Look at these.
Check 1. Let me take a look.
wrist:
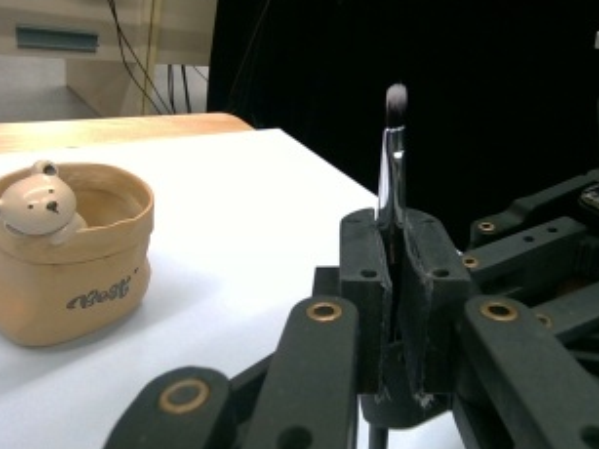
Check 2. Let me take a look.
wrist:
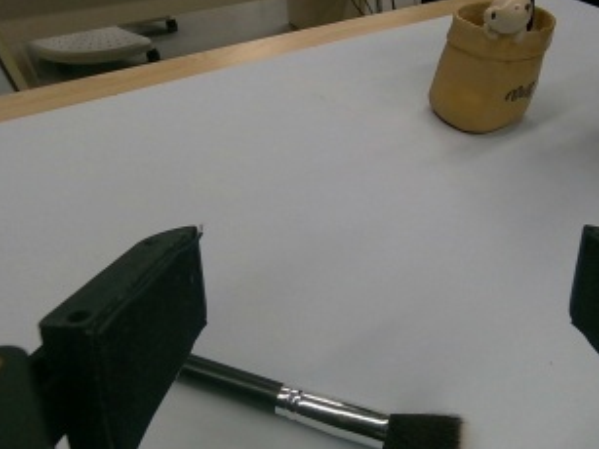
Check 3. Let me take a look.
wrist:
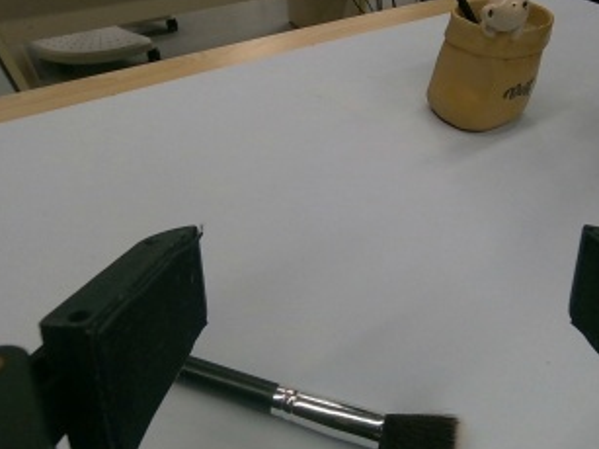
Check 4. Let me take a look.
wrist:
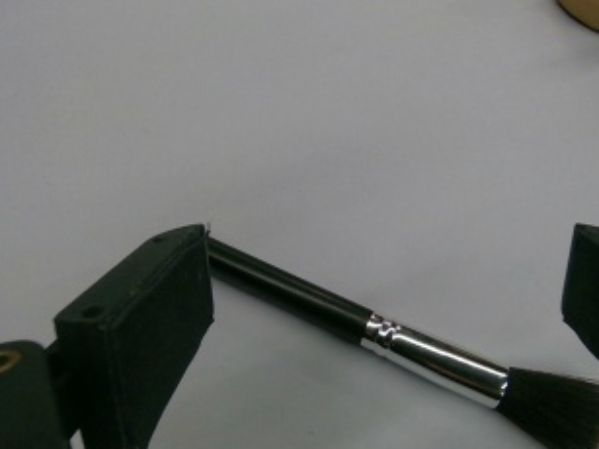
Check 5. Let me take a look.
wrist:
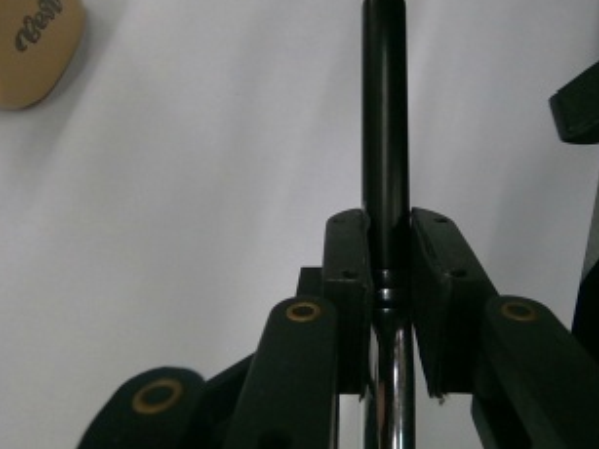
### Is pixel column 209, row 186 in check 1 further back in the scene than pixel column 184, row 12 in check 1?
No

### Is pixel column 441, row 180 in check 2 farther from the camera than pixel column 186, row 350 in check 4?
Yes

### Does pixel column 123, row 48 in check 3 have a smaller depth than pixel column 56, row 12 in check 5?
No

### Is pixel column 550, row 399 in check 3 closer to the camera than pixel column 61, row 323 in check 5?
Yes

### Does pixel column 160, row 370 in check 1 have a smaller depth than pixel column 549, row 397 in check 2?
No

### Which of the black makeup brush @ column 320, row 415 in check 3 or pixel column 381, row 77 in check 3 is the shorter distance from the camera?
The black makeup brush @ column 320, row 415 in check 3

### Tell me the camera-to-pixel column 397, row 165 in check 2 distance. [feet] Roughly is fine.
Around 1 ft

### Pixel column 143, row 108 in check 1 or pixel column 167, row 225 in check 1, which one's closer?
Pixel column 167, row 225 in check 1

